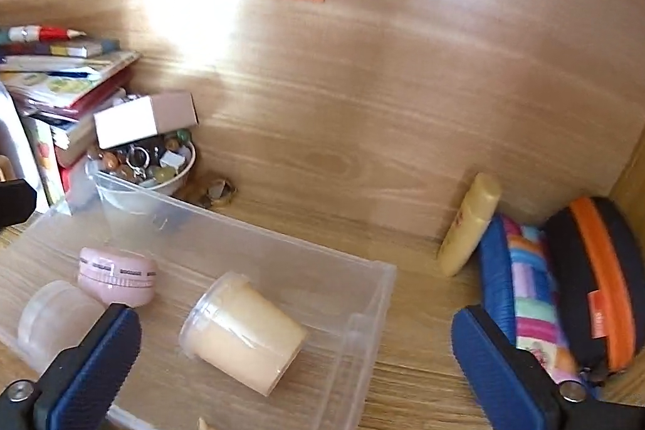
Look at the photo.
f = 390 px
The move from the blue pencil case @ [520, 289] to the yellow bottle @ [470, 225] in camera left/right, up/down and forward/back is 2.4 centimeters left, 4.8 centimeters up and 5.1 centimeters forward.
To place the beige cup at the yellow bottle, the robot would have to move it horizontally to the right in the image.
